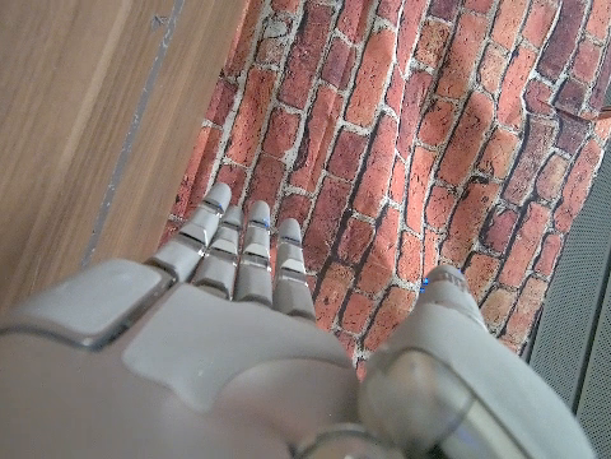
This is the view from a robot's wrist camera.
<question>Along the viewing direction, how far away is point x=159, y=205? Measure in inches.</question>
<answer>17.2</answer>
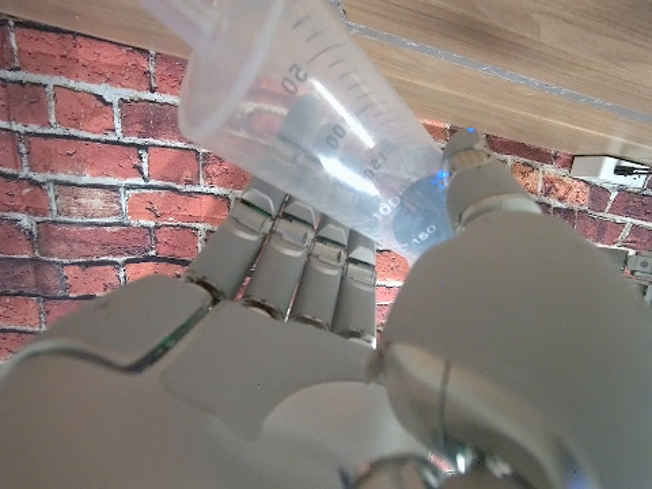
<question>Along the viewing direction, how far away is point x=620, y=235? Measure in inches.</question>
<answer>31.0</answer>
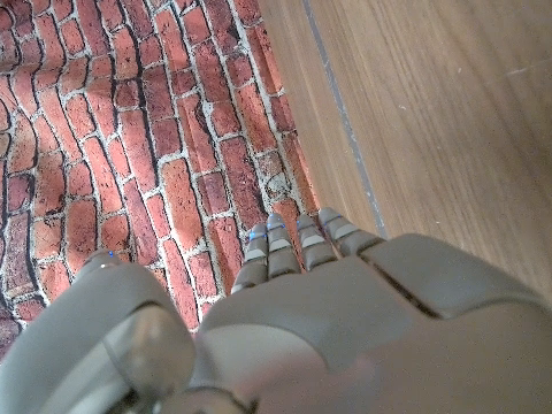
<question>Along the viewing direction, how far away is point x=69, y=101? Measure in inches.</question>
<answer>22.6</answer>
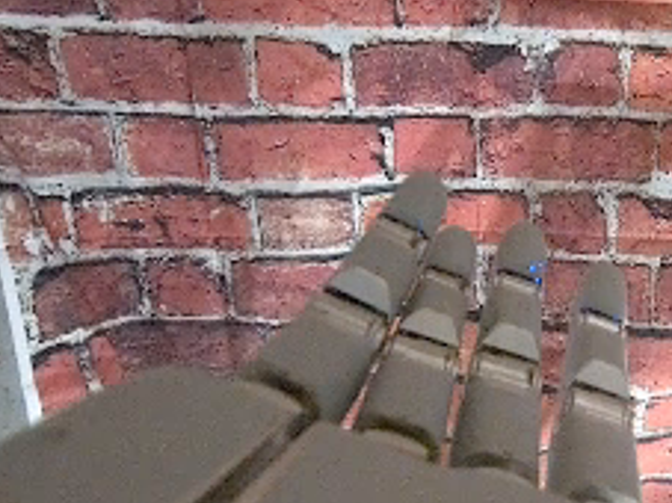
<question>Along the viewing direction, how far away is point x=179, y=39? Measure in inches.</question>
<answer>29.8</answer>
